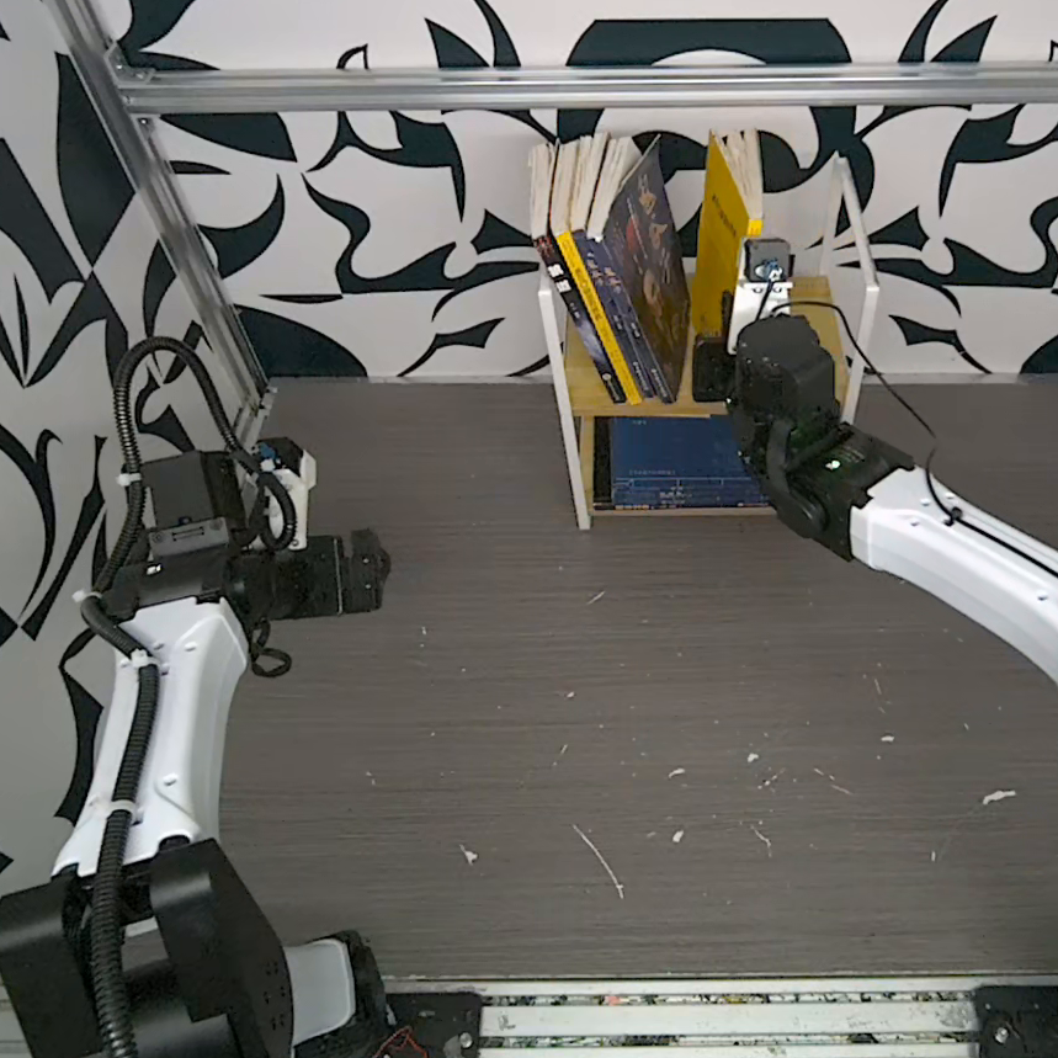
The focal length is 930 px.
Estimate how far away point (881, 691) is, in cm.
96.2
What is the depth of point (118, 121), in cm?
96.5
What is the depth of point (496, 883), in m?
0.862
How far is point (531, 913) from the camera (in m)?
0.822
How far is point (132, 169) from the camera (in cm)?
101.2
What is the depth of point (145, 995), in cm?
42.8
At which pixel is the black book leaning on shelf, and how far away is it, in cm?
(570, 293), 82.5 cm
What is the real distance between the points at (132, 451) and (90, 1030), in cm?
36.7
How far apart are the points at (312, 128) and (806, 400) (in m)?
0.689
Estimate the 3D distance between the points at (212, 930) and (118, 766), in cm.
10.6
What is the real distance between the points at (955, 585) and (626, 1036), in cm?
47.9
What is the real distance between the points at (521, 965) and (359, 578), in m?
0.360
